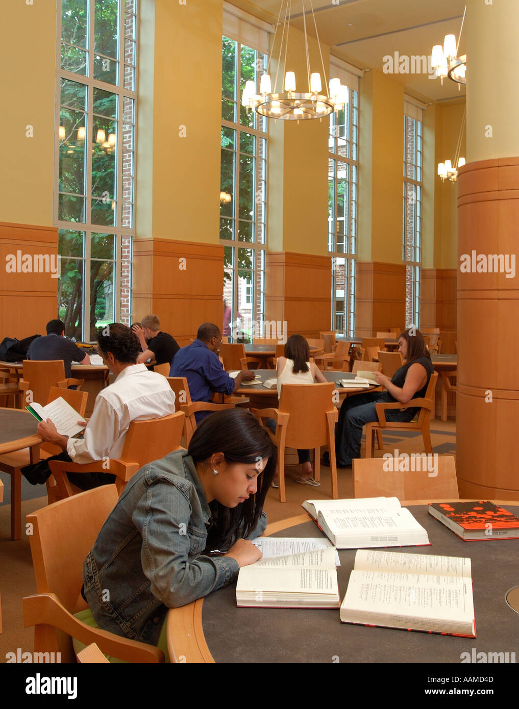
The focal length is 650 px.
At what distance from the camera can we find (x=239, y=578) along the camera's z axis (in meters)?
1.58

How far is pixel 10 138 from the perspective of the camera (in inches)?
308

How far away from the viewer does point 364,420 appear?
5633 millimetres

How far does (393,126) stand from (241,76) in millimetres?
4948

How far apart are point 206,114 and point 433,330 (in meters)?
6.77

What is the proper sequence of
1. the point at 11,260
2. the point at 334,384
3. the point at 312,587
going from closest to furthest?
1. the point at 312,587
2. the point at 334,384
3. the point at 11,260

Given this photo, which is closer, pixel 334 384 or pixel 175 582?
pixel 175 582

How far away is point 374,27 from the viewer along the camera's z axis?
12391mm

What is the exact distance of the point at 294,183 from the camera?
41.0ft

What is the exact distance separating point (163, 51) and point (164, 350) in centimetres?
507

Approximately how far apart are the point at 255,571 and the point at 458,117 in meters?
17.9

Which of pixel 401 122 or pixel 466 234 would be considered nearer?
pixel 466 234

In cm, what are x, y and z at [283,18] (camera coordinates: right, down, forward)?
(45, -611, 1183)

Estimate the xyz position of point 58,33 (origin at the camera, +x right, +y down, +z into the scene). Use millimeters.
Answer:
(-2673, -4275, 8672)

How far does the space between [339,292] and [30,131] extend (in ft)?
27.6

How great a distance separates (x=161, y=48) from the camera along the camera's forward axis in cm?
966

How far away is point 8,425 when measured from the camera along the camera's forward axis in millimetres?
3473

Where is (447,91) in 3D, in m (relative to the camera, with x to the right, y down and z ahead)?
(4.74, -6.64, 16.39)

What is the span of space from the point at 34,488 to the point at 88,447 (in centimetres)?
233

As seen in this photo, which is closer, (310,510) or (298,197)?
(310,510)

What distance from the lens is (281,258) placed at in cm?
1241

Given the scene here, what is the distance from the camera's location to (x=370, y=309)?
15141 millimetres
